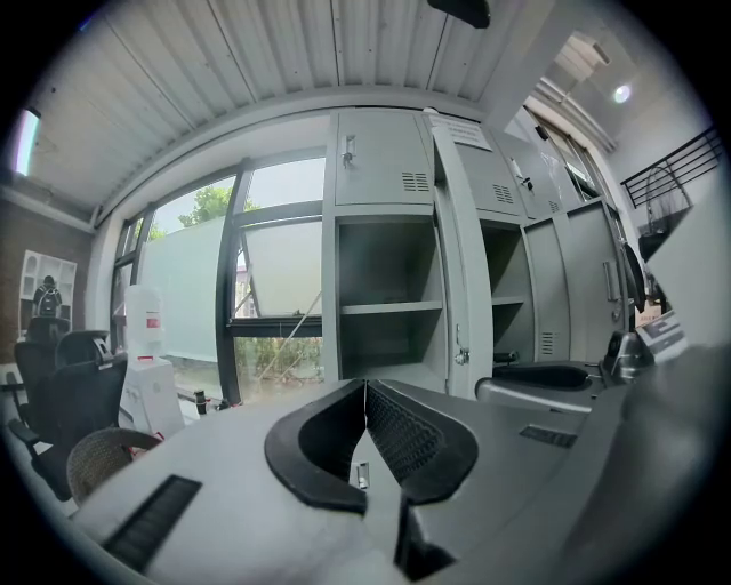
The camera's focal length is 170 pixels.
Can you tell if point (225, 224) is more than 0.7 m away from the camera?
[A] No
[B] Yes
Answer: B
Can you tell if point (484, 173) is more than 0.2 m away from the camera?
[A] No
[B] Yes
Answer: B
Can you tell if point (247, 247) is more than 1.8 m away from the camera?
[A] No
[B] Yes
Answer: A
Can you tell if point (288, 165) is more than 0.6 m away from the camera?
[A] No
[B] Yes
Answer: B
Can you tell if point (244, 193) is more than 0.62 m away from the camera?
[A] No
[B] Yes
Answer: B
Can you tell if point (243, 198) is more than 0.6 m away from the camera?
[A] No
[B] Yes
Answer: B
